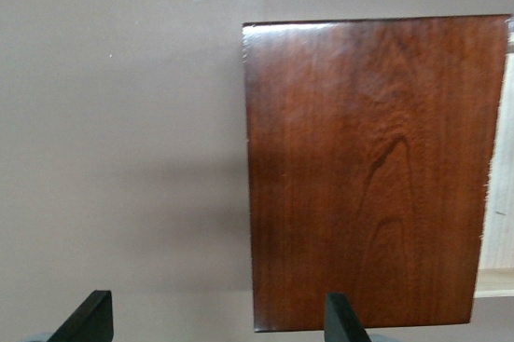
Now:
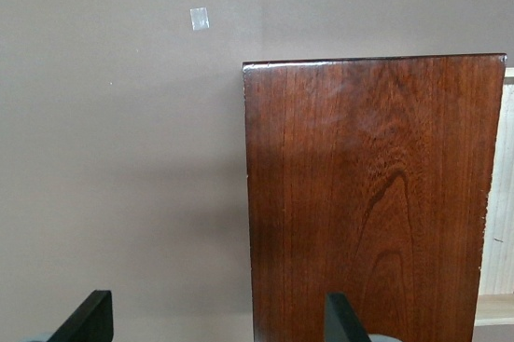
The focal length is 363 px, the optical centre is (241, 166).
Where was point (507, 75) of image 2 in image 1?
[513, 40]
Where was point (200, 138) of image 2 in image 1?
[200, 112]
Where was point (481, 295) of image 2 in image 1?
[482, 269]
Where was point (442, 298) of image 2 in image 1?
[443, 267]
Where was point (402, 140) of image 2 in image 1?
[405, 104]
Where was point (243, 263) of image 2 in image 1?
[243, 239]
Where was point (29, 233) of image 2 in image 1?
[29, 208]
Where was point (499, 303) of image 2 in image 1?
[500, 276]
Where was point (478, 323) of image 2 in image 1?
[478, 295]
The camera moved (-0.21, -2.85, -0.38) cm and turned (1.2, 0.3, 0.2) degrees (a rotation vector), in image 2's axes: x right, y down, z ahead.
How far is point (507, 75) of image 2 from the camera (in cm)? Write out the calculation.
In image 1: (513, 40)
Lens distortion: small
With the camera's turn undone = (513, 40) rotated by (-1.2, -0.3, -0.2) degrees = (508, 48)
Parallax in y = 48 − 75 = -27 px
Pixels from centre = 48 − 166 = -118 px
Depth = (focal length × move down − pixels from centre × move ahead) / parallax = (363 × (-2.85) − (-118) × (-0.38)) / (-27) = (-1034.55 − 44.84) / (-27) = -1079.39 / (-27) = 40.0 cm
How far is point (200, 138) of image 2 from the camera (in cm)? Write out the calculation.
In image 1: (200, 112)
Lens distortion: small
With the camera's turn undone = (200, 112) rotated by (-1.2, -0.3, -0.2) degrees = (198, 120)
Parallax in y = 120 − 138 = -18 px
Pixels from centre = 120 − 166 = -46 px
Depth = (focal length × move down − pixels from centre × move ahead) / parallax = (363 × (-2.85) − (-46) × (-0.38)) / (-18) = (-1034.55 − 17.48) / (-18) = -1052.03 / (-18) = 58.4 cm
